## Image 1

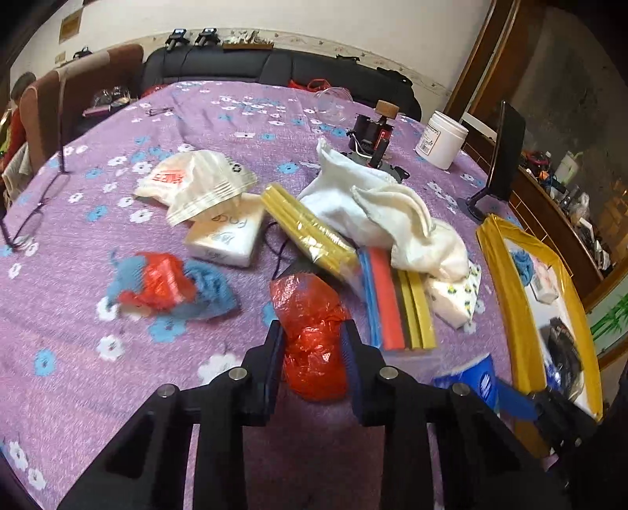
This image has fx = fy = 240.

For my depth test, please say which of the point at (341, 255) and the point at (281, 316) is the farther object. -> the point at (341, 255)
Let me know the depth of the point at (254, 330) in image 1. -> about 14.0 centimetres
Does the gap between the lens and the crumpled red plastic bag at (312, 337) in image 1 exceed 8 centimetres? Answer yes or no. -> yes
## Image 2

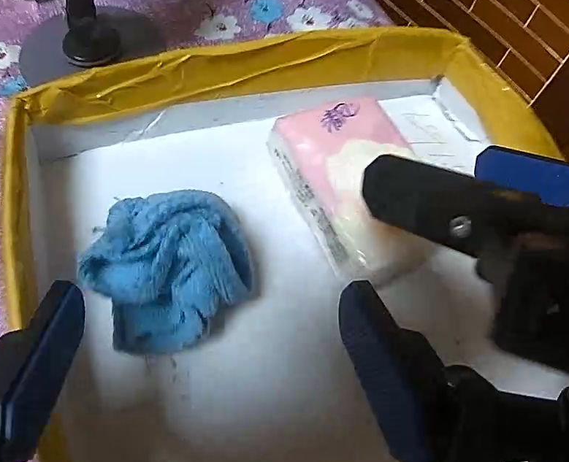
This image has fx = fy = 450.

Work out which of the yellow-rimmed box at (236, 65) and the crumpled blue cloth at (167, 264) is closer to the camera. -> the crumpled blue cloth
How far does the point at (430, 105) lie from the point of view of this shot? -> about 24.0 centimetres
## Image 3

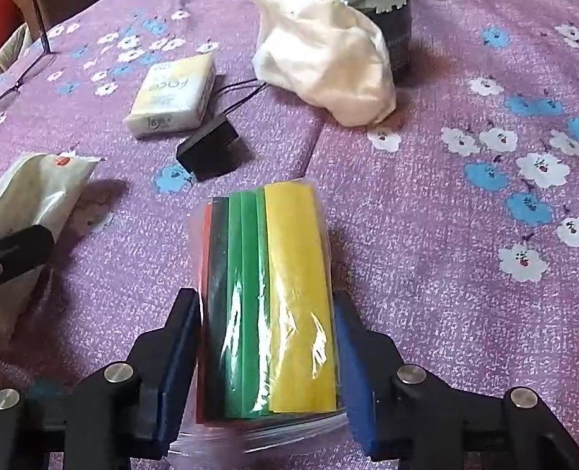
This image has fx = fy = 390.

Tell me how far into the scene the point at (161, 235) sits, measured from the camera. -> about 17.6 centimetres
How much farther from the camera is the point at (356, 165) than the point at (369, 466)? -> about 7.7 centimetres
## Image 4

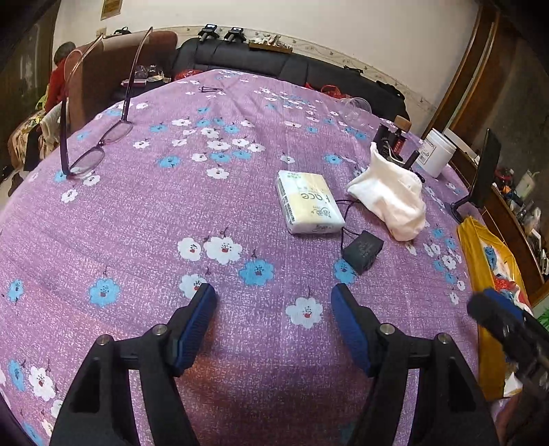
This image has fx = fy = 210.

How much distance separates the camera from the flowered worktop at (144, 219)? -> about 14.2 centimetres
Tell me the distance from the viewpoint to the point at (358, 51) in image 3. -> about 16.8 centimetres
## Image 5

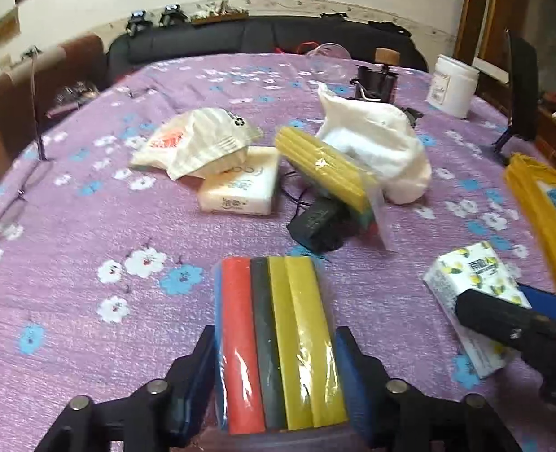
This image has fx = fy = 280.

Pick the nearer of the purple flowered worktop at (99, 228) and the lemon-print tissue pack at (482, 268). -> the lemon-print tissue pack
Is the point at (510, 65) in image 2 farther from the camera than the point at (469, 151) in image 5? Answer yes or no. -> yes
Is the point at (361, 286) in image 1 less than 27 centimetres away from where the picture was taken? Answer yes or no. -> yes
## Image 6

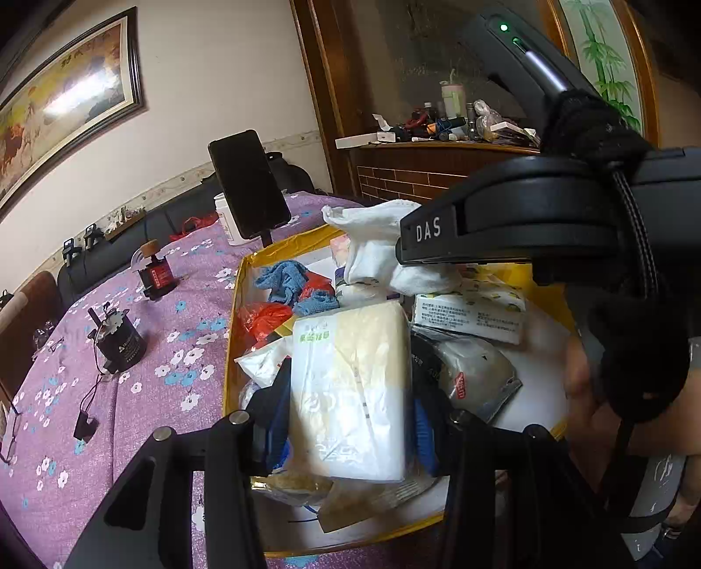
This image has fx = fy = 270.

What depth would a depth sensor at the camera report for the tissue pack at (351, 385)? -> about 9.8 centimetres
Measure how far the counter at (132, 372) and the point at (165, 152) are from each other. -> about 171.3 centimetres
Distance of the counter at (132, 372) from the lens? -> about 23.1 centimetres
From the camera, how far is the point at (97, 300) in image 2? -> about 15.6 centimetres
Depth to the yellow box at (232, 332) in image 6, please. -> about 19.6 centimetres
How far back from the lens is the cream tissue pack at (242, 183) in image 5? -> about 17.7 centimetres
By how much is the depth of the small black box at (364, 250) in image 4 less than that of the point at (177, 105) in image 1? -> 17.7 centimetres
